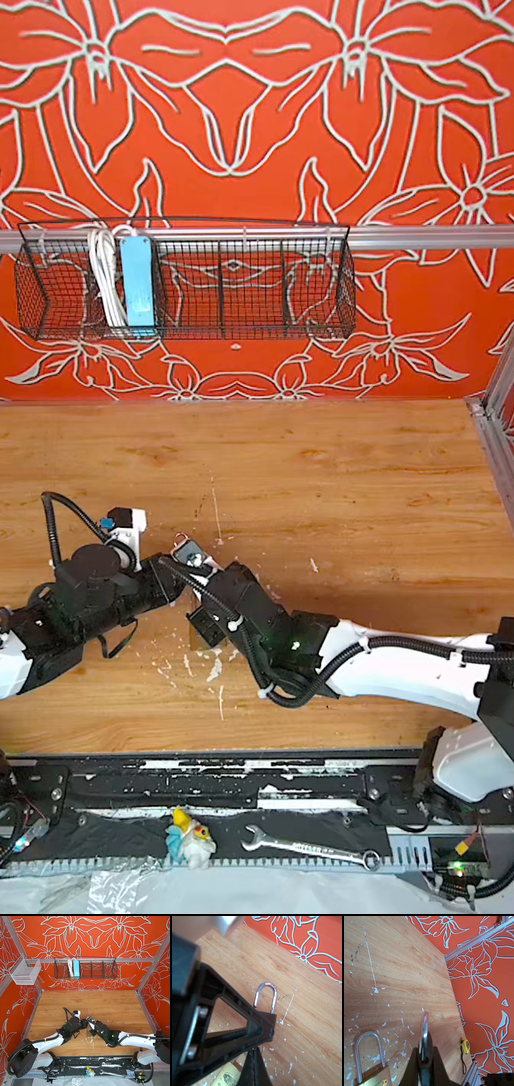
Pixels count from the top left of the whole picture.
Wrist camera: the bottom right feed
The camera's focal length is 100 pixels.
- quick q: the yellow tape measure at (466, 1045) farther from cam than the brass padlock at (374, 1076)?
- Yes
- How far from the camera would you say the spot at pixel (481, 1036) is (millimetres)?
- About 641 millimetres
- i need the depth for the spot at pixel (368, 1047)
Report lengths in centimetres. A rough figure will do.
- About 18 centimetres
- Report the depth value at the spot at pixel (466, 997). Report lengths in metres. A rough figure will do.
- About 0.71 metres
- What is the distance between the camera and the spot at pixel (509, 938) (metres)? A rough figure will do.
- About 0.58 metres
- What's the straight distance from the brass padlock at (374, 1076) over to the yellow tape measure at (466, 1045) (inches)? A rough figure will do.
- About 18 inches
